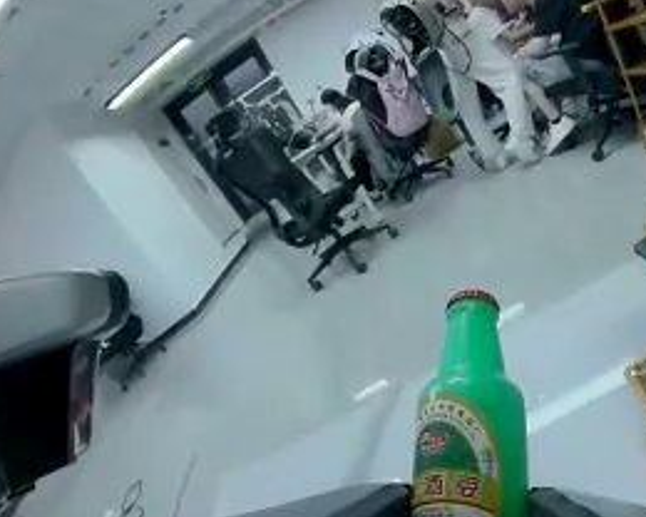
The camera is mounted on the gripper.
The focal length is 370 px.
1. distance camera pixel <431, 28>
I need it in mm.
Roughly 1919 millimeters
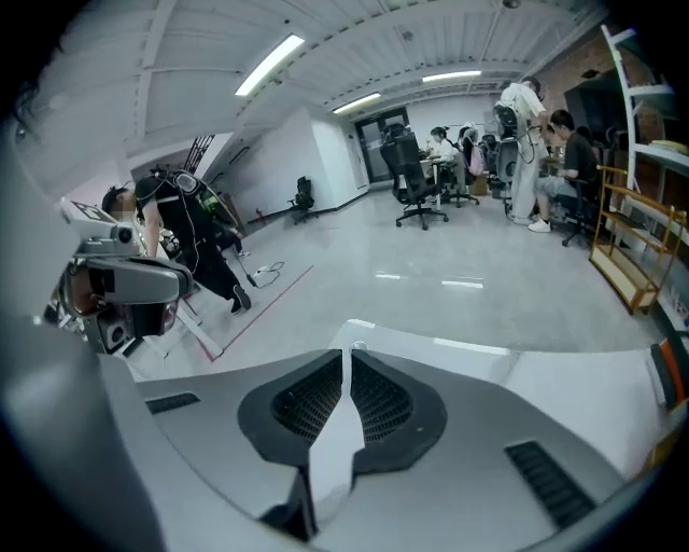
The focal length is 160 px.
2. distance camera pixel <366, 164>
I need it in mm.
Roughly 5148 millimeters
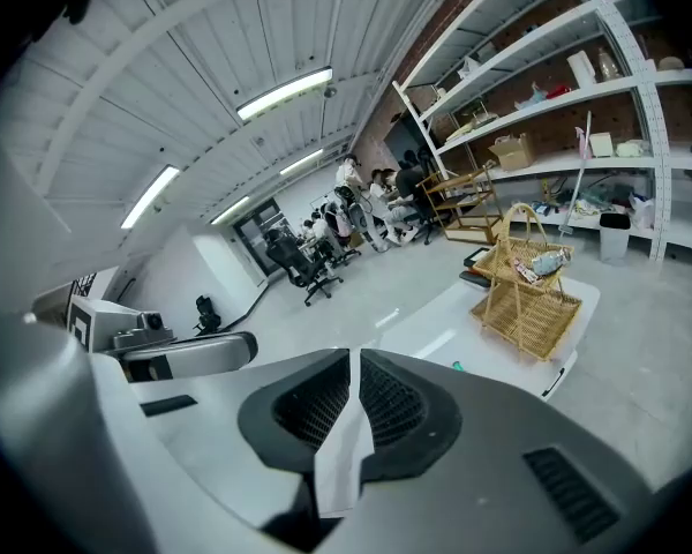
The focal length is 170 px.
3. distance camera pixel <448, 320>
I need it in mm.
Roughly 549 millimeters
